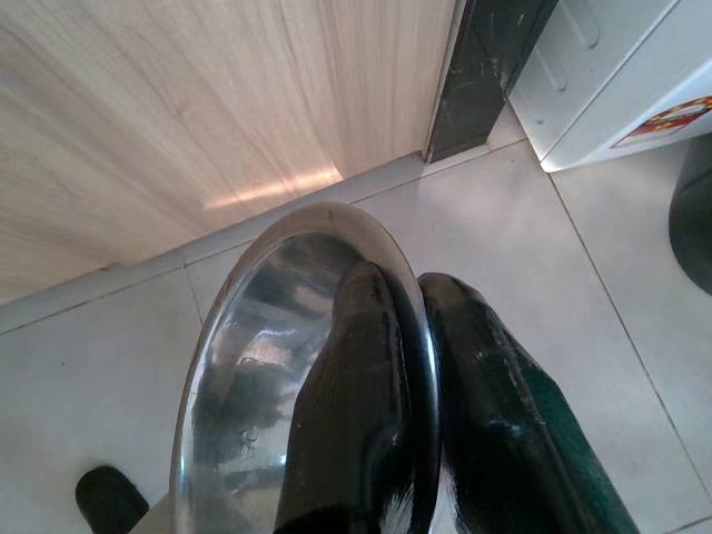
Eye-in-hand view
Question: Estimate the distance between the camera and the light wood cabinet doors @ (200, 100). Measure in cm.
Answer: 39.7 centimetres

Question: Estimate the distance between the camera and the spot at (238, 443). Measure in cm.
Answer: 16.6 centimetres

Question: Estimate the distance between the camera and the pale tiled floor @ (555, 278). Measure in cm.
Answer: 66.7 centimetres

